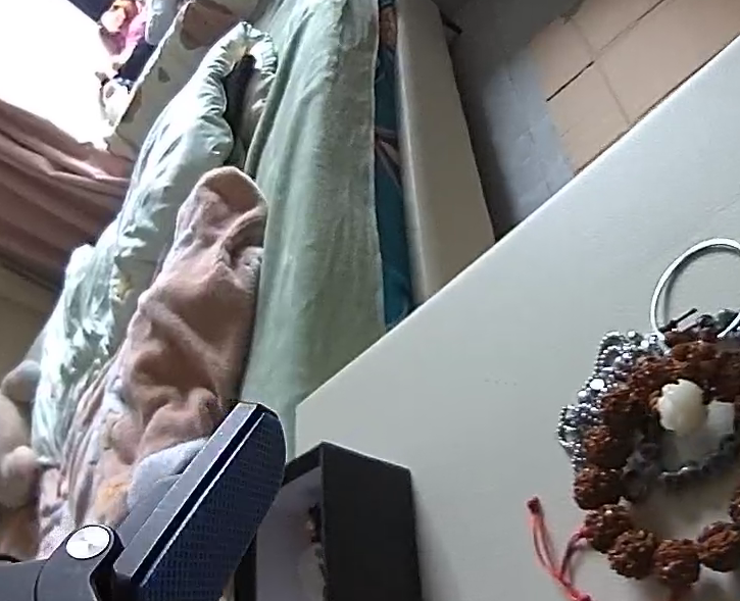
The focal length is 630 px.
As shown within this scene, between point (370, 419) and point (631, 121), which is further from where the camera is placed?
point (631, 121)

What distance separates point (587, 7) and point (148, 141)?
36.88 inches

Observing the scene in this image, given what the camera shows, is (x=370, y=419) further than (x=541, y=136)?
No

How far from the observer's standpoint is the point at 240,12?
65.40 inches

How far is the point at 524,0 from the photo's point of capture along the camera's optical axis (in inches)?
54.33

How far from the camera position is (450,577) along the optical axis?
0.292 meters

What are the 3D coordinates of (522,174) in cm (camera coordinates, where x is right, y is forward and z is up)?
(27.7, 111.8, 23.1)

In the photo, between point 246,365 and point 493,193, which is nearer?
point 246,365

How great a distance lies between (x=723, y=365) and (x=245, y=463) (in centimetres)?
16.2

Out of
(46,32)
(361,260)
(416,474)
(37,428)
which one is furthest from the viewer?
(46,32)

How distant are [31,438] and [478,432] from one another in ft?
5.013

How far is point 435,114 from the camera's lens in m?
1.066

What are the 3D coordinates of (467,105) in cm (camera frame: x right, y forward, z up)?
(21.6, 138.8, 44.7)

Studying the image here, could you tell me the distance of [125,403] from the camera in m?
0.674

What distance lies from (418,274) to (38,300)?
218.2 centimetres

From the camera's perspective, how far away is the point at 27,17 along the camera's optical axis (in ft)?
6.945

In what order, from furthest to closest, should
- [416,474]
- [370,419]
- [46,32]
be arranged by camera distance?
1. [46,32]
2. [370,419]
3. [416,474]

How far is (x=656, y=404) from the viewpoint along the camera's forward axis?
207 mm

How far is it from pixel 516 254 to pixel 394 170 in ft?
1.915

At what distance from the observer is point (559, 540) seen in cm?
24.7

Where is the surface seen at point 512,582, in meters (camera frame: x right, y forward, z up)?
(0.057, 0.259, -0.128)

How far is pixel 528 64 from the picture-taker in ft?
4.102

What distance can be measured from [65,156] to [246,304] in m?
1.712
